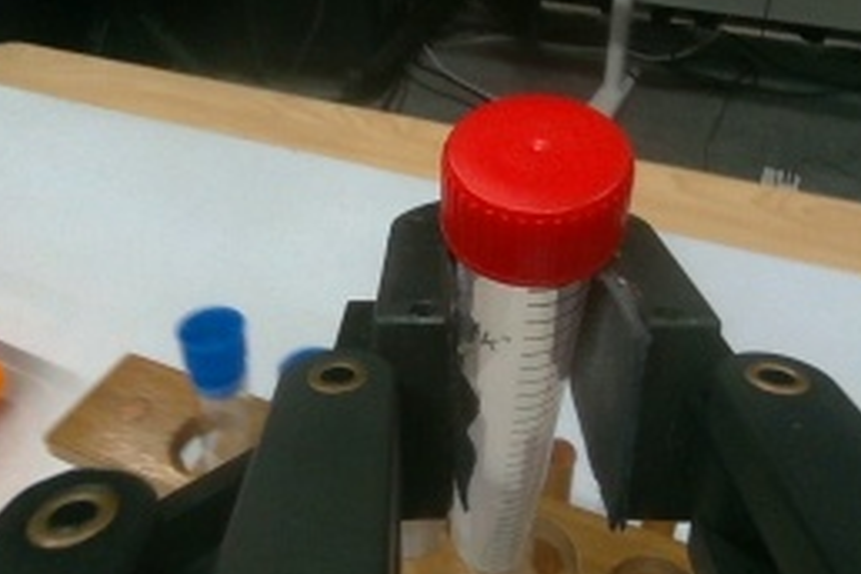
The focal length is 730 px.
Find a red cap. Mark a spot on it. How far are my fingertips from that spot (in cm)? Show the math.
Where the fingertips would meet: pixel (499, 268), depth: about 11.2 cm
Red cap: pixel (538, 161), depth: about 6.8 cm
Ahead = object depth - fingertip depth = 6.8 - 11.2 = -4.4 cm
Right of the fingertips: about 0.0 cm
Down from the fingertips: about -1.3 cm
Distance = sqrt(ahead^2 + right^2 + down^2) = sqrt((-4.4)^2 + 0.0^2 + (-1.3)^2) = 4.6 cm
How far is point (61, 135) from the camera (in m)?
0.51
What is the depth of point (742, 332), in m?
0.34
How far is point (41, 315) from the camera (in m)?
0.36
